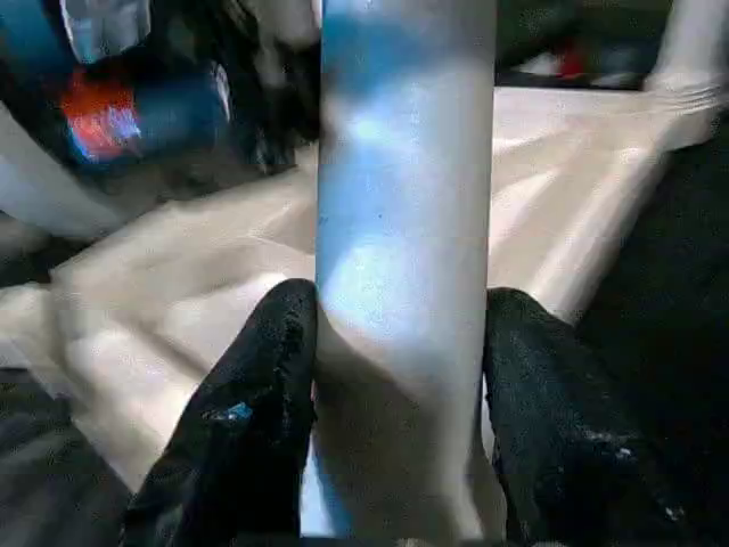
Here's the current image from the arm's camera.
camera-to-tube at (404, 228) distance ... 9.8 cm
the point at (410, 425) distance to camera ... 9.4 cm
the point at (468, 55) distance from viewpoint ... 9.6 cm
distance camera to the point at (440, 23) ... 9.3 cm
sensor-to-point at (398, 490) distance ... 9.3 cm
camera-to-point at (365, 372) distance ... 9.6 cm
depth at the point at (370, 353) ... 9.6 cm
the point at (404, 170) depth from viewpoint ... 9.7 cm
